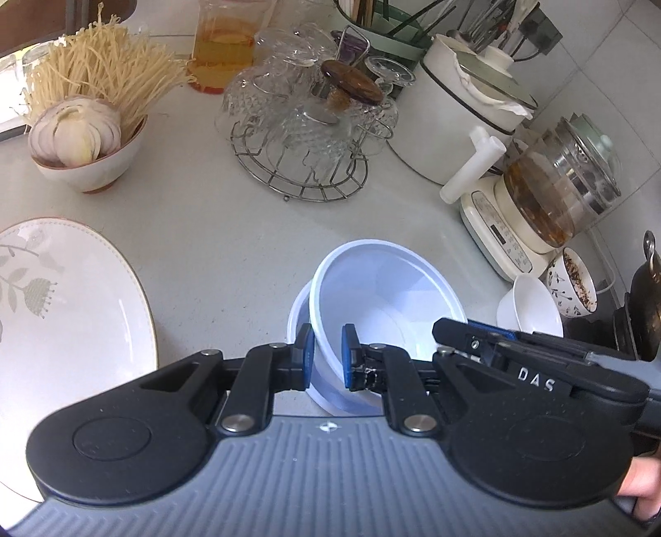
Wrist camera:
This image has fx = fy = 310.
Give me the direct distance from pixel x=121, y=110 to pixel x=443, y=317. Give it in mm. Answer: The segment joining pixel x=121, y=110 and pixel x=443, y=317 has a length of 303 mm.
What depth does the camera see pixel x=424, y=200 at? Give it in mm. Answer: In camera coordinates, pixel x=424, y=200 has a depth of 409 mm.
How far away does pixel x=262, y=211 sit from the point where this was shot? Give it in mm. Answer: From the viewpoint of this photo, pixel x=262, y=211 is 297 mm away.
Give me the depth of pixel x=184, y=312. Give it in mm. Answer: In camera coordinates, pixel x=184, y=312 has a depth of 220 mm.
